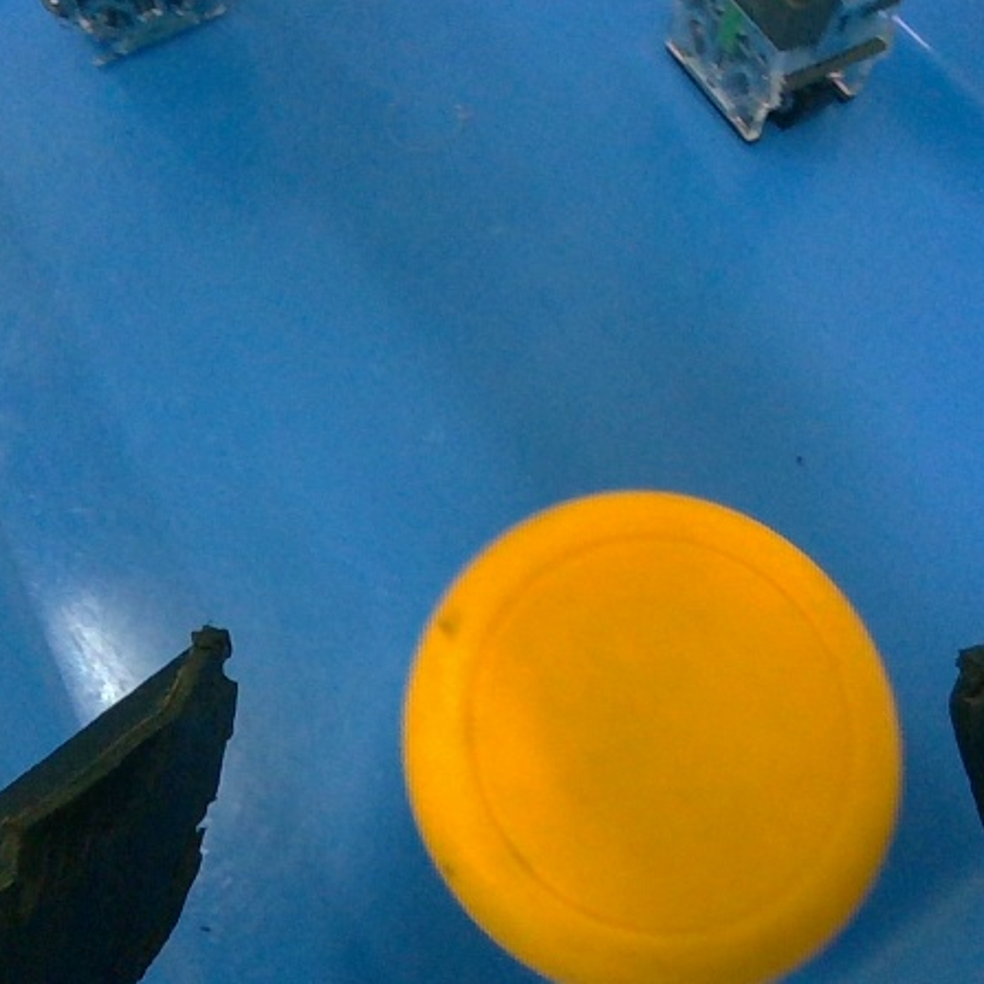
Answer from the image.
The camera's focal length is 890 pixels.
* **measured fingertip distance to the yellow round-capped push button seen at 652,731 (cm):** 3.6
